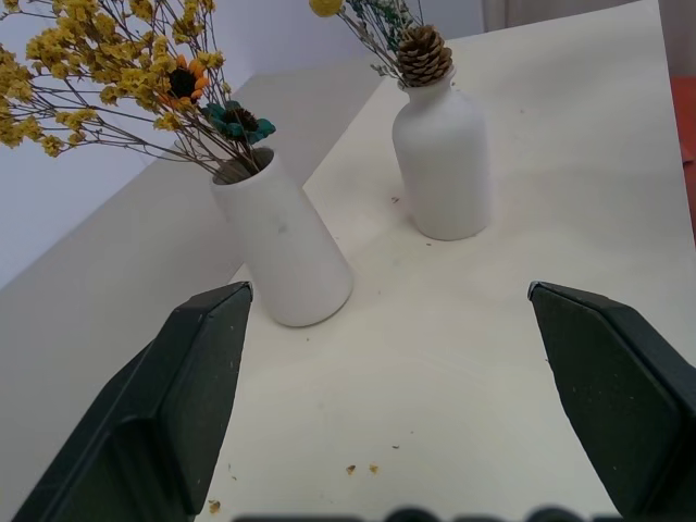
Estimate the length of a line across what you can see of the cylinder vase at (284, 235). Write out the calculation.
True span ≈ 6.7 cm
Edge pixels: (241, 257), (320, 218)
Span in pixels = √((320 − 241)² + (257 − 218)²) = 88 px
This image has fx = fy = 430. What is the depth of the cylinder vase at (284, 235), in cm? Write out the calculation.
Distance = focal length × true span / span in pixels = 430 × 6.7 / 88 = 32.7 cm
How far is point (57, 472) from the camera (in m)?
0.053
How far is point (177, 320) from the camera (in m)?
0.075
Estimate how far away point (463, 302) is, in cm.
32.9
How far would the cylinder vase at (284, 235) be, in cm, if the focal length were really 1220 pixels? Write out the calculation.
Distance = focal length × true span / span in pixels = 1220 × 6.7 / 88 = 92.9 cm
